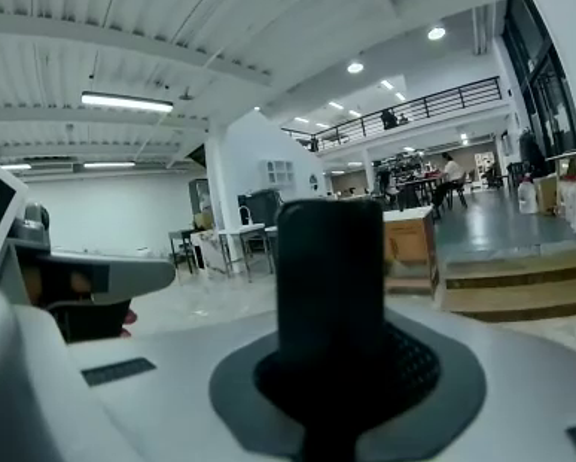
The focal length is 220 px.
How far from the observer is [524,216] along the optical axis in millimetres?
1919

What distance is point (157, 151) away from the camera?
5.01 metres

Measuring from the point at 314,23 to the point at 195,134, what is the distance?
11.935 ft

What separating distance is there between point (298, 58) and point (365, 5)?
3.628ft

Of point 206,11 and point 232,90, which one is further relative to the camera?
point 232,90

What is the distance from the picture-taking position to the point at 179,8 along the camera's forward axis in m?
1.41

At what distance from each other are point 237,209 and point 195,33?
280.9cm

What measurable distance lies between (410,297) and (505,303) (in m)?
0.86

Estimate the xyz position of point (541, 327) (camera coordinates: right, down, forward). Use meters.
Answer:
(1.469, 0.721, 0.824)

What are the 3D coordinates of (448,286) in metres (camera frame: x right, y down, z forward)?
(1.289, 0.529, 1.575)

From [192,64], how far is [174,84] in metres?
0.82

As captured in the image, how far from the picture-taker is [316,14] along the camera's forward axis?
1.62 m

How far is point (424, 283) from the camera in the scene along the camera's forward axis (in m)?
1.76

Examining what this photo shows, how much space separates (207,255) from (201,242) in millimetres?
250

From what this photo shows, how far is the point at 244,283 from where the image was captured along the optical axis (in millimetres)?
3466

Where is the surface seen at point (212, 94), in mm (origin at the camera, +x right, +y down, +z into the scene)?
(-1274, -2002, 3124)

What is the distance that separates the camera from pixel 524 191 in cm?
197.0

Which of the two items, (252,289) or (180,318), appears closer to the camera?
(180,318)

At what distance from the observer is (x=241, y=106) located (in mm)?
3383

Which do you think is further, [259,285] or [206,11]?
[259,285]

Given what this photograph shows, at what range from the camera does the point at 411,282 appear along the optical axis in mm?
1871
